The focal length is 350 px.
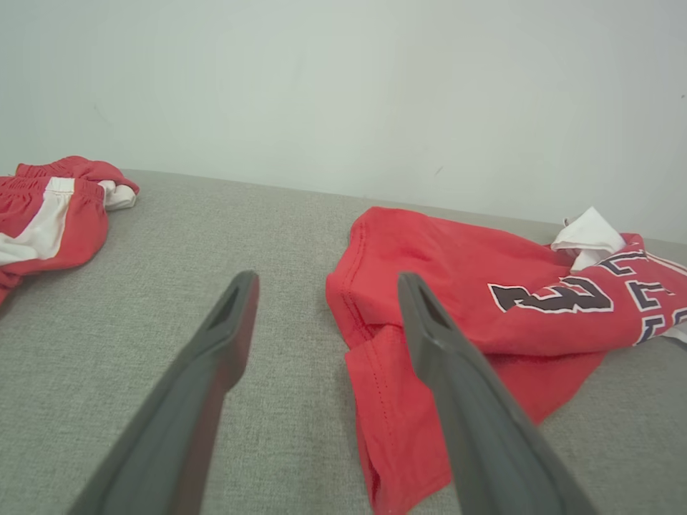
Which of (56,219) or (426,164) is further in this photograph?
(426,164)

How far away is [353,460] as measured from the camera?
170mm

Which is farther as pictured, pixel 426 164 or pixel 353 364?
pixel 426 164

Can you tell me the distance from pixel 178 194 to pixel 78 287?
172 mm

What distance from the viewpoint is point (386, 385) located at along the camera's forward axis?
180 millimetres

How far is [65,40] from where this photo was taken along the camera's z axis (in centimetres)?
48.4

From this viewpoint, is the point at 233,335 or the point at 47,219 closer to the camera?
the point at 233,335

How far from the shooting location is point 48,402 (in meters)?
0.16

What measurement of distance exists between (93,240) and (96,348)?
0.11 m

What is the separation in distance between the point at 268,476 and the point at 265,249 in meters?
0.18

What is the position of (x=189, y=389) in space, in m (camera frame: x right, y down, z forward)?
(-0.031, 0.027, 0.066)

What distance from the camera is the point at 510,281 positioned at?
0.32 m

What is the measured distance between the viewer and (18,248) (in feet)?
0.69

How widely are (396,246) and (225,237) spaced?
15.2cm

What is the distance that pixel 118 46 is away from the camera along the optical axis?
1.635 ft

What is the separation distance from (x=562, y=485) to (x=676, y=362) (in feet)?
1.06

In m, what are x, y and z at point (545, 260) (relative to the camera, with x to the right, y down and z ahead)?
(0.205, 0.003, 0.363)

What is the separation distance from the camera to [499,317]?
0.24 m

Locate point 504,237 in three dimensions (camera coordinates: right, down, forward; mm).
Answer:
(166, -21, 370)

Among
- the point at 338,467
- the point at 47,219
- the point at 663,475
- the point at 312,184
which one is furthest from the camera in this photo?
the point at 312,184

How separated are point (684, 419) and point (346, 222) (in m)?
0.30

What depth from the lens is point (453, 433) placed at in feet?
0.23

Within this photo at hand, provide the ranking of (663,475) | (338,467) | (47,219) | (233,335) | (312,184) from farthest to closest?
(312,184), (47,219), (663,475), (338,467), (233,335)
